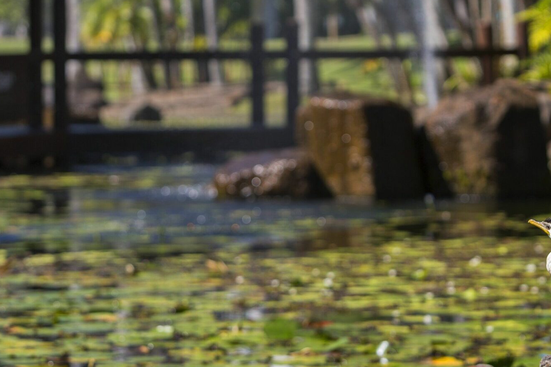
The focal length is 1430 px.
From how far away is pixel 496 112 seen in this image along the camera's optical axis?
14.1m

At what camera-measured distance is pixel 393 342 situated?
700cm

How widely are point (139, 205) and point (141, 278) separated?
442 centimetres

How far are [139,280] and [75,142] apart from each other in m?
10.4

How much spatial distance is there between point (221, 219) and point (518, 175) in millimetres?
3329

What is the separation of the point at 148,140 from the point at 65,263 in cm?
980

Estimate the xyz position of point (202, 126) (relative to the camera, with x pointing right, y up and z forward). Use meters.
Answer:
(-1.20, 0.94, 23.48)

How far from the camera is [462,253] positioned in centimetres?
1026

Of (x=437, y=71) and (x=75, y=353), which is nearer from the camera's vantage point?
(x=75, y=353)

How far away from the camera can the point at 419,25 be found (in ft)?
192

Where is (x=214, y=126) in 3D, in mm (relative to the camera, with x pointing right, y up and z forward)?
(-1017, 966, 23974)

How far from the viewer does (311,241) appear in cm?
1100

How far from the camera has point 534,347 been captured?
22.2 feet

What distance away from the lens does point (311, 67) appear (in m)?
44.6

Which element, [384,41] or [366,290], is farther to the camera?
[384,41]

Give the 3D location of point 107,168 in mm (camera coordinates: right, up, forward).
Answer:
(-2095, 187, 17876)

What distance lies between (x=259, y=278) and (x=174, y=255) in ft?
4.30

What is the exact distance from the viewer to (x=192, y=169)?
17704mm

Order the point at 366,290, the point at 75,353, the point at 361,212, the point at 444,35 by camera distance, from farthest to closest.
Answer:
the point at 444,35 > the point at 361,212 > the point at 366,290 > the point at 75,353

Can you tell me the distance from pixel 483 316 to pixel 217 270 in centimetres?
236

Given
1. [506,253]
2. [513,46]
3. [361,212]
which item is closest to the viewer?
[506,253]

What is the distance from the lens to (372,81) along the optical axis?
4122 cm
